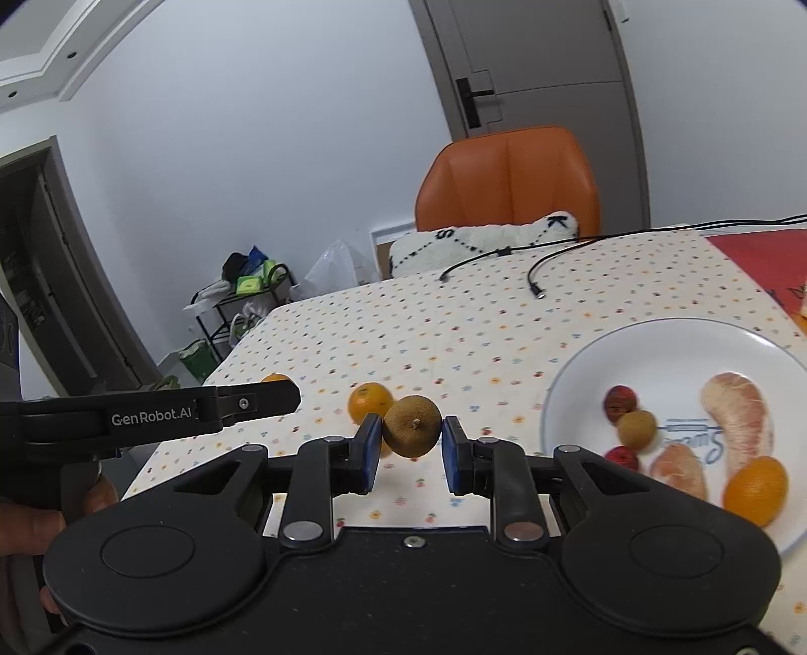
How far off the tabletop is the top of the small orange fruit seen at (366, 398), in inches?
1.3

